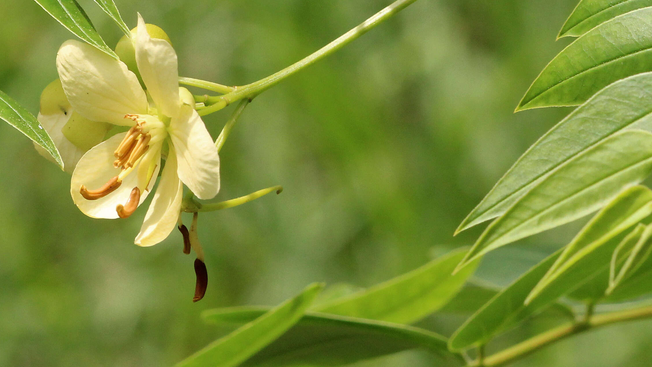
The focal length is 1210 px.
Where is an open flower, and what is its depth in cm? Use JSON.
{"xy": [145, 137], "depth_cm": 19.1}
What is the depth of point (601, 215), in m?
0.161
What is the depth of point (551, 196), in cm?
15.9
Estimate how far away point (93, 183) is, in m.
0.197
